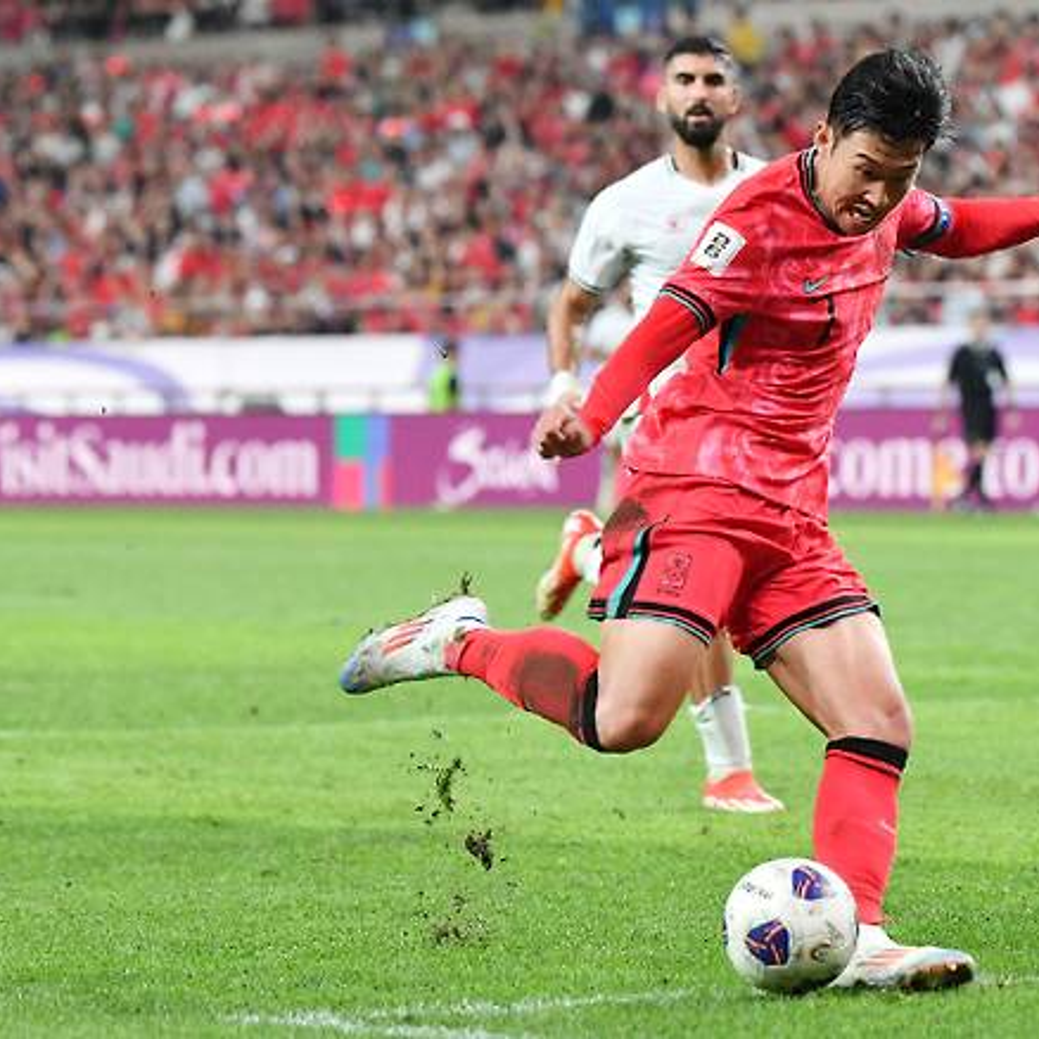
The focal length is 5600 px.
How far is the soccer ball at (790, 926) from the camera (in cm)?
1170.3
